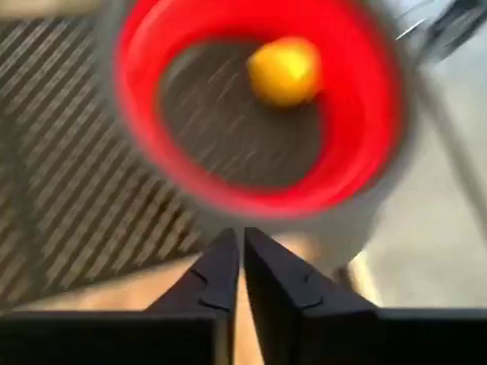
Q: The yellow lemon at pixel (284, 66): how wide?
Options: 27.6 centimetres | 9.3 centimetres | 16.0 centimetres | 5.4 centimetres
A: 5.4 centimetres
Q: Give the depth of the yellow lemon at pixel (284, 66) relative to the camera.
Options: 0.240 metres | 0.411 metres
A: 0.240 metres
